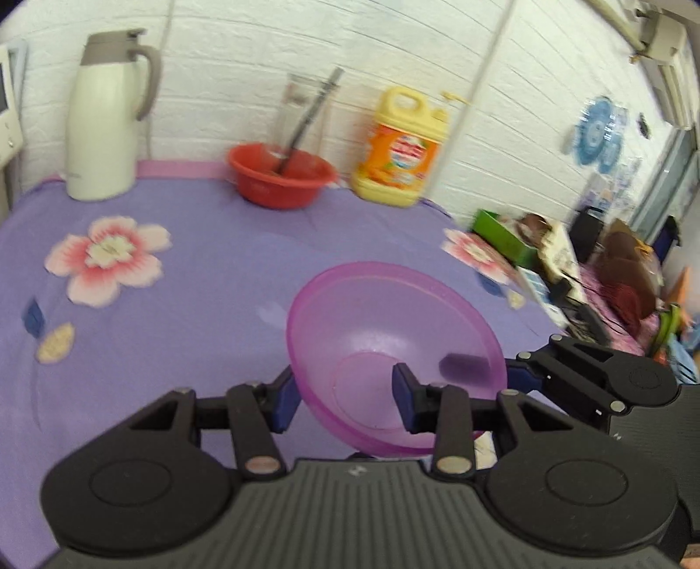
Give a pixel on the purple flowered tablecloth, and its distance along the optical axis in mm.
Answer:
(183, 306), 285 mm

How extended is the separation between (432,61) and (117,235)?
2.176 feet

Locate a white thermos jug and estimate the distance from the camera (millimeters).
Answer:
[105,136], 308 millimeters

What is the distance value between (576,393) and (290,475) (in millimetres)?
121

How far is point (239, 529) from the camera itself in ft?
0.132

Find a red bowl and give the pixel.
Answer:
[280, 179]

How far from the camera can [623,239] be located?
3.701ft

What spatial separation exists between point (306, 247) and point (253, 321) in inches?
6.19

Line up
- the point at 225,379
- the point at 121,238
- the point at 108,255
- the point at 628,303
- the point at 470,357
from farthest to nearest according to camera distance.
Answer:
the point at 628,303 → the point at 121,238 → the point at 108,255 → the point at 225,379 → the point at 470,357

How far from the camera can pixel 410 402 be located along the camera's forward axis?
3.92 inches

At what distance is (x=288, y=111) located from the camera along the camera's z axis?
0.411 meters

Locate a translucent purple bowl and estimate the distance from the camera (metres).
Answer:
(394, 332), 0.165 metres

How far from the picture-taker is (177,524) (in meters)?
0.038

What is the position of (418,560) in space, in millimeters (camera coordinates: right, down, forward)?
(9, 40, 36)

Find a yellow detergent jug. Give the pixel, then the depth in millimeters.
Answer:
(400, 149), 566 millimeters

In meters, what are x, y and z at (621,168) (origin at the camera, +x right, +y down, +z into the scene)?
(1.277, -0.600, 1.129)

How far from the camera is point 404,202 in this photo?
0.649m

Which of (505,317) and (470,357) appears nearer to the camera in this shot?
(470,357)

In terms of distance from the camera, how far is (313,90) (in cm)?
40.9

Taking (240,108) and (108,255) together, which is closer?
(108,255)

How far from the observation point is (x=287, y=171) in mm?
486

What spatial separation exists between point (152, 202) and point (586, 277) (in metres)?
1.412
